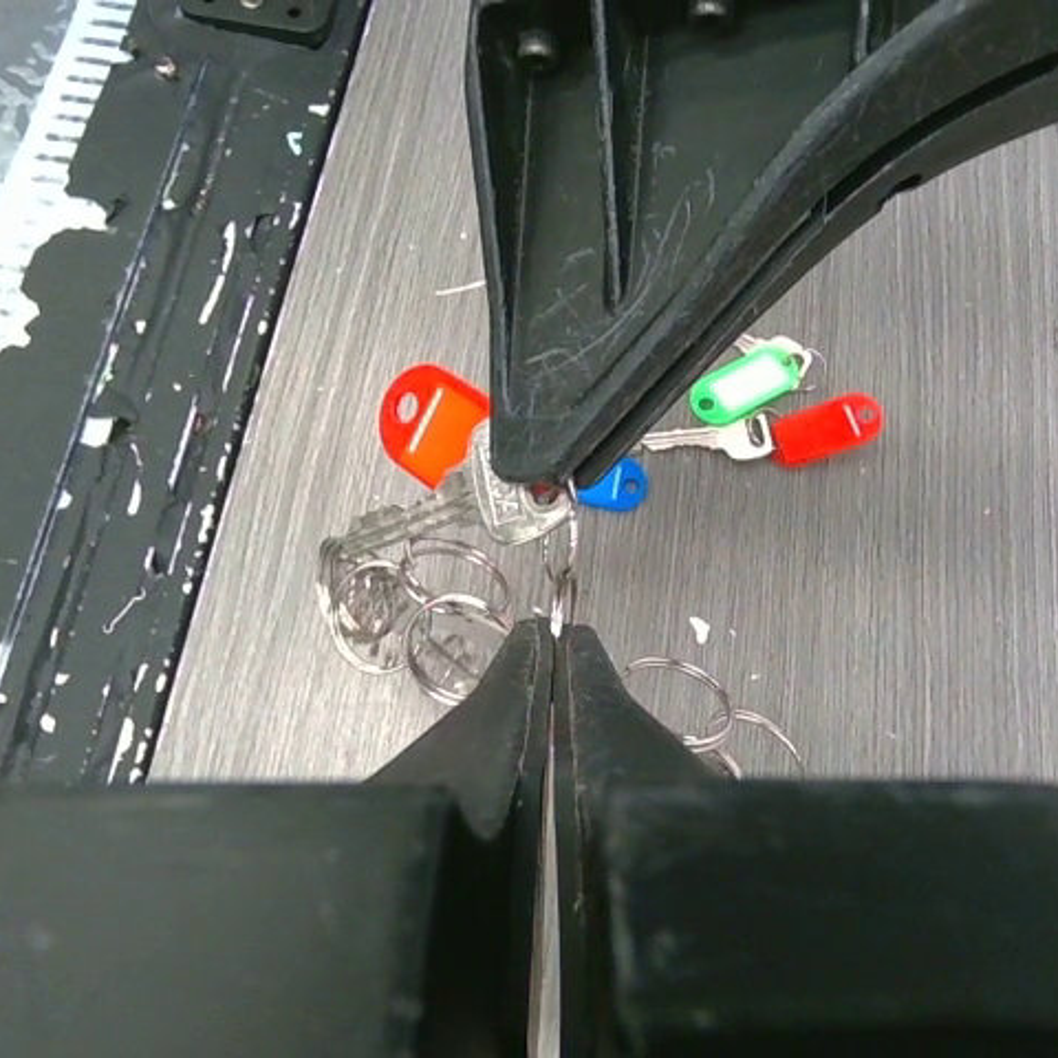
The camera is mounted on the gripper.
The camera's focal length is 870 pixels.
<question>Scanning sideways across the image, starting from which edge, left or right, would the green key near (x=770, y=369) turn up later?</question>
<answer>left</answer>
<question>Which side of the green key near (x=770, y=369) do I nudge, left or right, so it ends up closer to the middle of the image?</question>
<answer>right</answer>
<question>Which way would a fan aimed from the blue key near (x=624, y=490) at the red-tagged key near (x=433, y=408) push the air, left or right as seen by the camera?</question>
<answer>left</answer>
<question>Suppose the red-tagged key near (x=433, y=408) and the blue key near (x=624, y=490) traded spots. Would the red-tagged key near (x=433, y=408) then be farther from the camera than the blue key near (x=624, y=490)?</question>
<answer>yes</answer>
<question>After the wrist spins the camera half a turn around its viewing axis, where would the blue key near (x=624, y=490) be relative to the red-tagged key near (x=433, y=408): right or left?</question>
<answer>left</answer>
